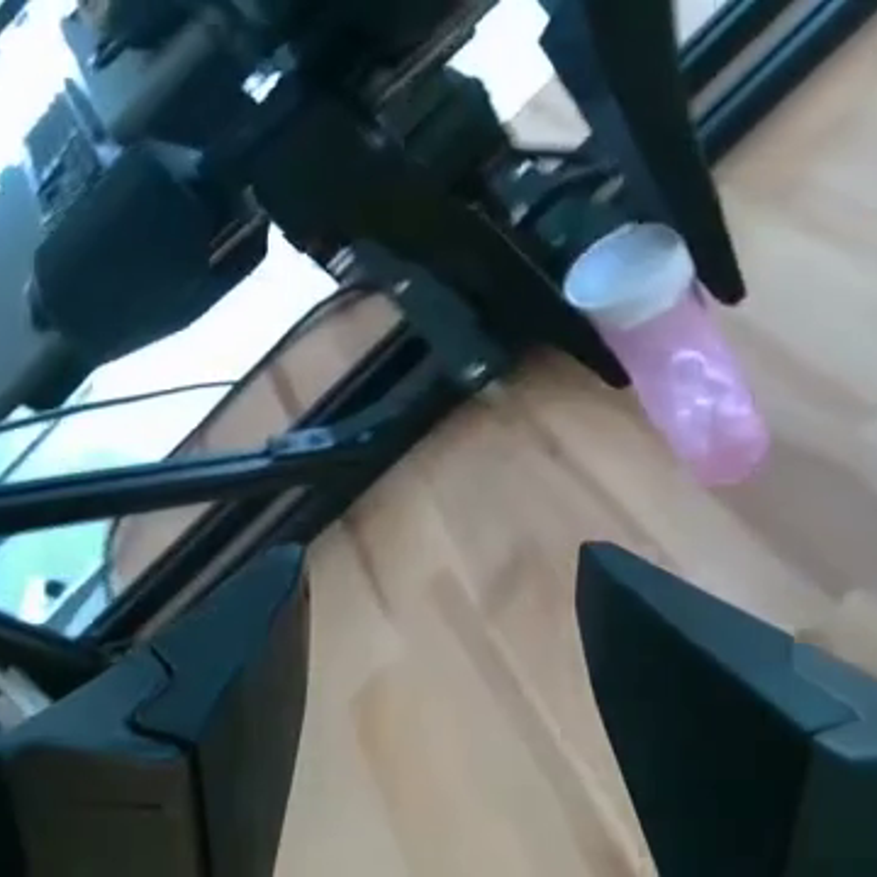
[request] Estimate the straight-line distance from the gripper tips to the white cap at pixel (x=632, y=274). [centimeters]
[reply] 9.7 cm
